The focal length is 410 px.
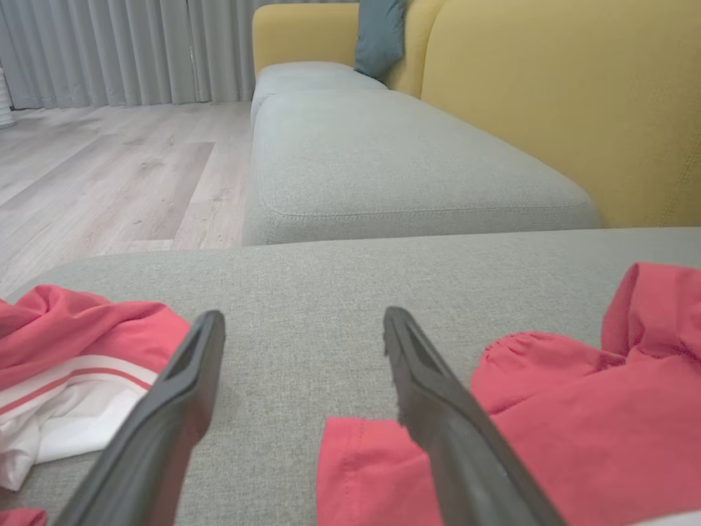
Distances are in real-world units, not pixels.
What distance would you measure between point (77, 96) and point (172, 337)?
3.913 metres

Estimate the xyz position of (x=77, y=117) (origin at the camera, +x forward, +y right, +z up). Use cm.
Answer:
(284.4, -202.2, 109.6)

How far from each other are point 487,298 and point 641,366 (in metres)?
0.148

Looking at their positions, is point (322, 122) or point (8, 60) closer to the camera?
point (322, 122)

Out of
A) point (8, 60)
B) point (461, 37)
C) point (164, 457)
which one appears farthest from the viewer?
point (8, 60)

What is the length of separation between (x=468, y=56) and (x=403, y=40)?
57.1cm

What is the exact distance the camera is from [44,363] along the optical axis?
20.6 cm

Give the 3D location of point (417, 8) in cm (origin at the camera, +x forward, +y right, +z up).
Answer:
(163.2, 25.0, 97.1)

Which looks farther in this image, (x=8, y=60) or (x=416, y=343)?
(x=8, y=60)

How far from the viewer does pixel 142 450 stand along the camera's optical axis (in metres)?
0.059

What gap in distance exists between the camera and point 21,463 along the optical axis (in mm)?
180

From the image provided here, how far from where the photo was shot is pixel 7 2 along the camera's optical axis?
2782 millimetres

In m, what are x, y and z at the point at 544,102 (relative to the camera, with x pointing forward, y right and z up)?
(0.882, 0.389, 0.324)

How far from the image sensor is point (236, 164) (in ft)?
6.246

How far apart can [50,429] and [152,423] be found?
0.198 metres

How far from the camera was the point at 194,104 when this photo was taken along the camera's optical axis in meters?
3.289

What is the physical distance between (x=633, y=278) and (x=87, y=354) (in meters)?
0.312

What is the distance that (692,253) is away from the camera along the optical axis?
421 mm

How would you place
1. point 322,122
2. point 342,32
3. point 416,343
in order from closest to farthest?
point 416,343 → point 322,122 → point 342,32

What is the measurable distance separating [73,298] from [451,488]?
0.784 ft

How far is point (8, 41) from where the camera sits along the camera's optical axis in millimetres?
2890

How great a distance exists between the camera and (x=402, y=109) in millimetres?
1139

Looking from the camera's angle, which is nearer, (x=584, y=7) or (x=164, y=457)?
(x=164, y=457)
